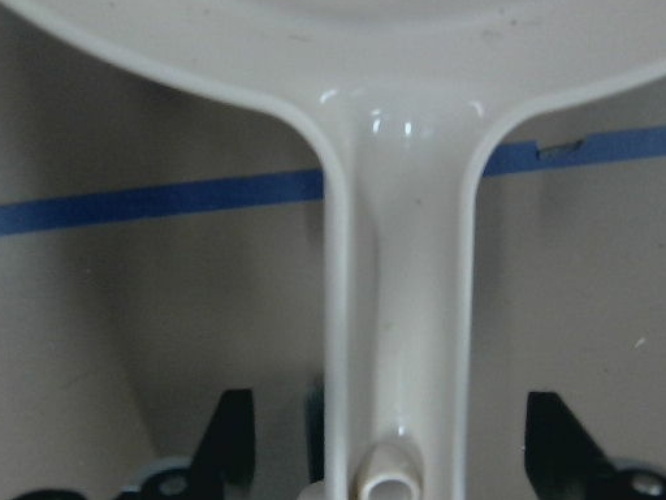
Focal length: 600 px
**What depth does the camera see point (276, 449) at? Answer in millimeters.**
About 219 mm.

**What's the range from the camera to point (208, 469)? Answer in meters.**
About 0.108 m.

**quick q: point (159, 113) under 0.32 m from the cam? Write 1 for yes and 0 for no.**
1

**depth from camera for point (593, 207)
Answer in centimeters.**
About 19.5 cm.

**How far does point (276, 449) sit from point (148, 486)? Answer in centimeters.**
About 12.1 cm.

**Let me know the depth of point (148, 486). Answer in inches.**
About 4.0 in.

